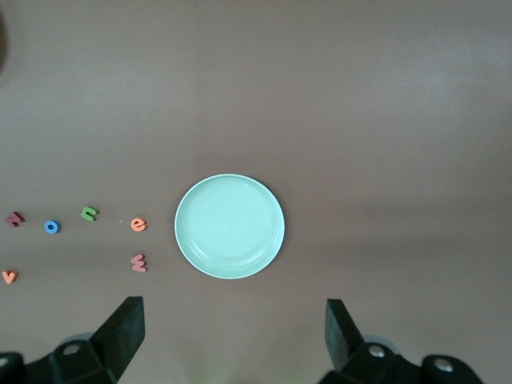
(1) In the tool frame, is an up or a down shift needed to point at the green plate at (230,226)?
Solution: down
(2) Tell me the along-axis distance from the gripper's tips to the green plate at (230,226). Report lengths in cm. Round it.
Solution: 41
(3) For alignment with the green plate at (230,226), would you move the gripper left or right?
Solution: left
